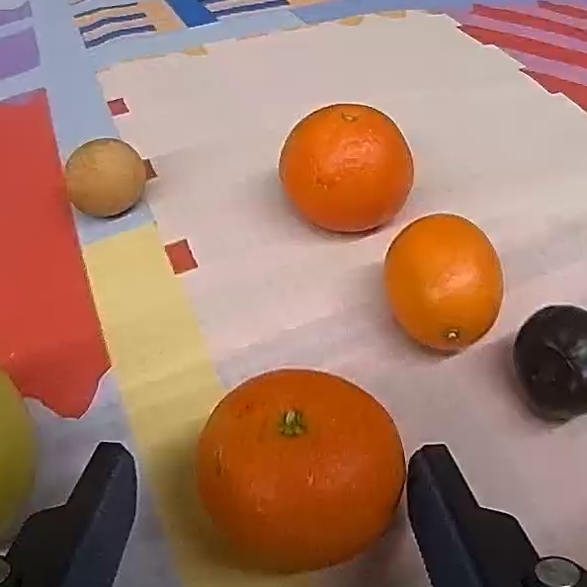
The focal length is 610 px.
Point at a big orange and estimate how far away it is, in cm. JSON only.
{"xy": [298, 469], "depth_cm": 10.2}
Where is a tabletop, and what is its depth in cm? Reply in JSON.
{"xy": [475, 75], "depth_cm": 25.4}
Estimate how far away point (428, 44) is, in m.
0.274
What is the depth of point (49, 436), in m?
0.140
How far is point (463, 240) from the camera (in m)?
0.142
